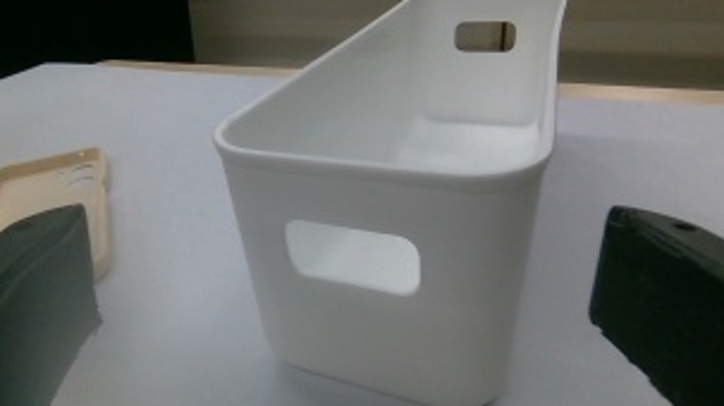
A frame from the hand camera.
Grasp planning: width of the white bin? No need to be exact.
Around 8 cm.
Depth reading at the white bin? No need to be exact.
Around 14 cm.
